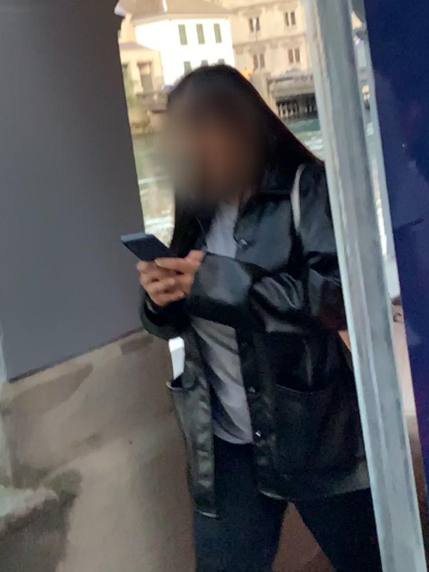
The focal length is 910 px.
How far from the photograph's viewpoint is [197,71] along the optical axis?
1.75 meters

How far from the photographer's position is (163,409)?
7.43ft

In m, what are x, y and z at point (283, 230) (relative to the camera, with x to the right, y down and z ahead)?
(0.13, -0.10, 1.69)

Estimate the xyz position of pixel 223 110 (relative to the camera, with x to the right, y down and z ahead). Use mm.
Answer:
(17, -336, 1730)

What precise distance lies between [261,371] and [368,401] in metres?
1.19

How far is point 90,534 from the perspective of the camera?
2.03 m

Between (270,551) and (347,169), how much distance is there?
191cm

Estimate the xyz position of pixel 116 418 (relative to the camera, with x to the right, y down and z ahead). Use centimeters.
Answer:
(-22, 30, 214)

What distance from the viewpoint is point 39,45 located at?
197cm

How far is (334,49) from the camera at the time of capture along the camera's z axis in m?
0.53

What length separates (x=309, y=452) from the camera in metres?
1.80

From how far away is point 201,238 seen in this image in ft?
5.72

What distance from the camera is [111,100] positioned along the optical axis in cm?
217

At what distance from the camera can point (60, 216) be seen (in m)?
2.04
